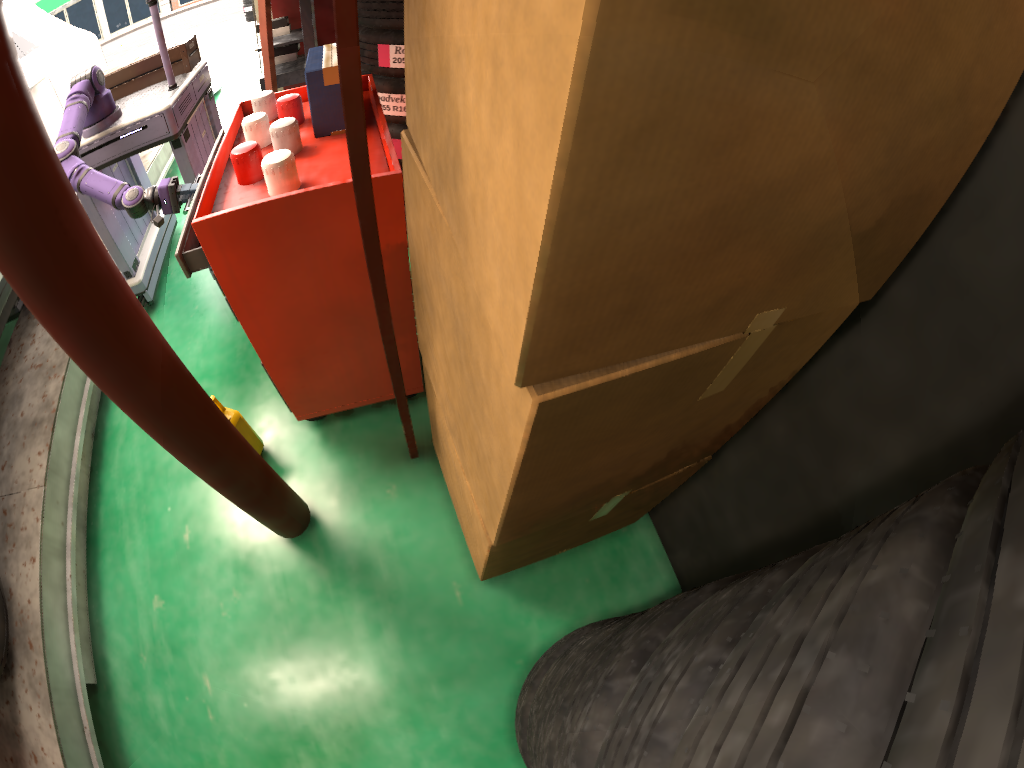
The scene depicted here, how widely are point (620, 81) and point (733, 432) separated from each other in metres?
0.839

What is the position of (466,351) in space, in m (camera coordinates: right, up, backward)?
(-0.055, 0.040, -0.541)

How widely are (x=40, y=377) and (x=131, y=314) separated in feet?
4.996

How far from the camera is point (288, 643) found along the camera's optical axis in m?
1.083

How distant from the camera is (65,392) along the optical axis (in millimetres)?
1127

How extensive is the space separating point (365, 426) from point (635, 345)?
4.351 ft

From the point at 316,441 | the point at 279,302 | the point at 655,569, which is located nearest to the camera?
the point at 279,302

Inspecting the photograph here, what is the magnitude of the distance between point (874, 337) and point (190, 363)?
2210mm

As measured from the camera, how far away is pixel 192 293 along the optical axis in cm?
177.8

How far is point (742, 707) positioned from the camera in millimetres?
215

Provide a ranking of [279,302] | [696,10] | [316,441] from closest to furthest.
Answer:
[696,10] < [279,302] < [316,441]

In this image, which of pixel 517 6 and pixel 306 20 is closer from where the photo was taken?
pixel 517 6

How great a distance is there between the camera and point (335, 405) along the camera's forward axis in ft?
4.556

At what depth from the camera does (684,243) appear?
0.867 feet

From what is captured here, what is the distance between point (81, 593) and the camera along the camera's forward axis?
37.53 inches

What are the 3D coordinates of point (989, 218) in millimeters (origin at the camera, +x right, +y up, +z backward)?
(615, 213, -306)

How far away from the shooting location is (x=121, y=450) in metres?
1.314

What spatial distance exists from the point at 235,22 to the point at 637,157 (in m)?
11.212

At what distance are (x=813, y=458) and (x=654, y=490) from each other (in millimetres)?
384

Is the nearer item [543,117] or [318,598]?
[543,117]

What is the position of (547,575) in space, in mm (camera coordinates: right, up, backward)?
(110, -596, -1300)

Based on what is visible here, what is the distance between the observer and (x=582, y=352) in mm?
336

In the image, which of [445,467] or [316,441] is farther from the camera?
[316,441]
